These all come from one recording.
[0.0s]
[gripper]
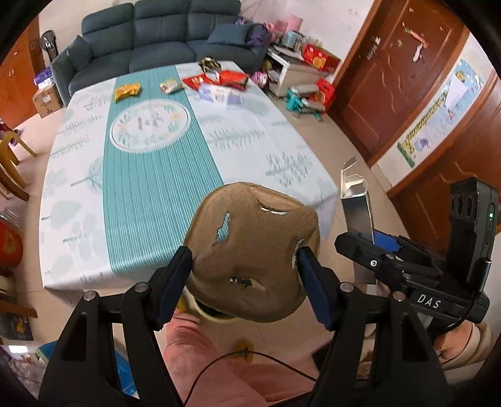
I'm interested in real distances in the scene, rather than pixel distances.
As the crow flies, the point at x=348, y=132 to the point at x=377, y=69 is three feet.
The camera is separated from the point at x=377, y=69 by four feet.
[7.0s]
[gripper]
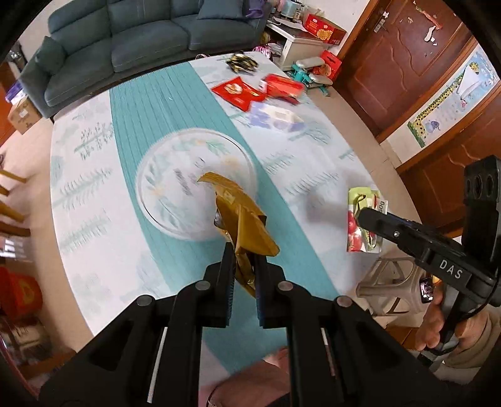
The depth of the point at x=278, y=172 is one foot.
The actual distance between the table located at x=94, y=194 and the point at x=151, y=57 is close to four feet.
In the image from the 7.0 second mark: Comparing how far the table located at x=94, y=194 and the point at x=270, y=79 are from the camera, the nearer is the table located at x=94, y=194.
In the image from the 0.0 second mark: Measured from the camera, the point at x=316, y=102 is five feet away.
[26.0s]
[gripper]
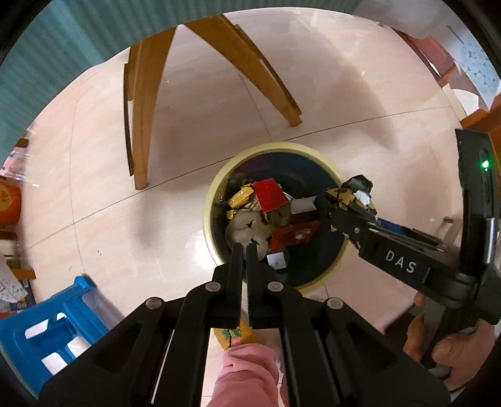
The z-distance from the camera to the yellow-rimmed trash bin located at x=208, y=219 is one foot.
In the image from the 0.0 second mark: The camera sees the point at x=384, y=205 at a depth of five feet.
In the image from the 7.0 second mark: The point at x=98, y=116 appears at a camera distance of one foot.
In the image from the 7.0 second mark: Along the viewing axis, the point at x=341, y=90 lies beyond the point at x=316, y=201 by four feet.
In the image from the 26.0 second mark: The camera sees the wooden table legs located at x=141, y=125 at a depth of one foot.
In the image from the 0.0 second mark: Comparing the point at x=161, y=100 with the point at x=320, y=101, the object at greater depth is the point at x=320, y=101.
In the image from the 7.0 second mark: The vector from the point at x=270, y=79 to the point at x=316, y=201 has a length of one foot.
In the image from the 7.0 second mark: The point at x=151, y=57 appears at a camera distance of three feet.
